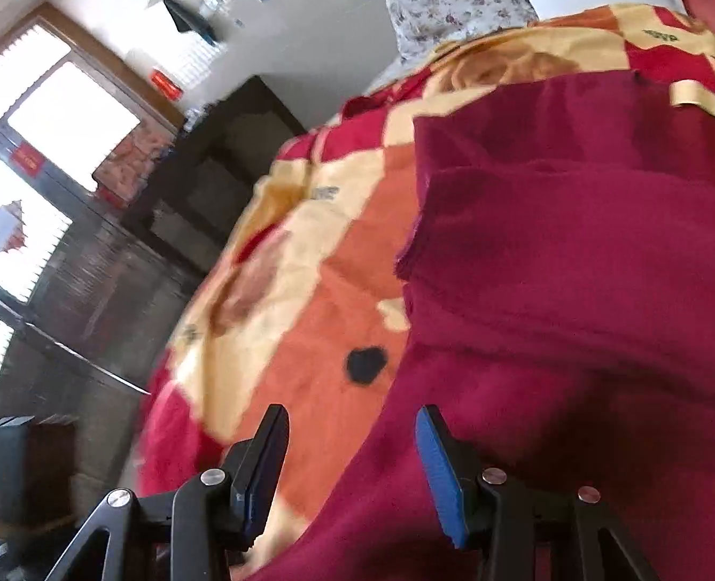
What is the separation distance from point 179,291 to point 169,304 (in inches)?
4.80

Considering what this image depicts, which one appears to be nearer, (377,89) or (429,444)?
(429,444)

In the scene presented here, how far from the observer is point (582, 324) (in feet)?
0.341

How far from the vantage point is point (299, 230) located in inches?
12.75

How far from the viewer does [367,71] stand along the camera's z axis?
121.1cm

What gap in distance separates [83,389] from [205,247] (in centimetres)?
133.5

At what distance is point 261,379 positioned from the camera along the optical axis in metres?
0.252

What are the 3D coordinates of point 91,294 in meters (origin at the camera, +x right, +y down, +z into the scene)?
(-1.746, -0.030, 1.650)

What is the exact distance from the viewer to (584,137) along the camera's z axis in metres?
0.151

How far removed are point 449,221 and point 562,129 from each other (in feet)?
0.376

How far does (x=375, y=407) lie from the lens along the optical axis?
182 millimetres

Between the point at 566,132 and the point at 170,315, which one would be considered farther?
the point at 170,315

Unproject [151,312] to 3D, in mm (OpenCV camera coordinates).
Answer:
(-1446, 123, 1986)

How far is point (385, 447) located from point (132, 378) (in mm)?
2410

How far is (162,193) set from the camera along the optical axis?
116.8 cm

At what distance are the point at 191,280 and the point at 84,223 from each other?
0.897 meters

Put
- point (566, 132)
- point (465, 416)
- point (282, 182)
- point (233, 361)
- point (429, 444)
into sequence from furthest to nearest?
1. point (282, 182)
2. point (233, 361)
3. point (566, 132)
4. point (465, 416)
5. point (429, 444)

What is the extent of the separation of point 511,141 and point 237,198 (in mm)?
2418

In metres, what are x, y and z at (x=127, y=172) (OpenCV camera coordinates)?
(-1.311, -0.729, 1.483)

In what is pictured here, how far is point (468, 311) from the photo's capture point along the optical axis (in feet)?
0.475

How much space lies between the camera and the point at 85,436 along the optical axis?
154.0cm

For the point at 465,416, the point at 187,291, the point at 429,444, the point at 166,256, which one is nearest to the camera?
the point at 429,444

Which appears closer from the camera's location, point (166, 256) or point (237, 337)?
point (237, 337)
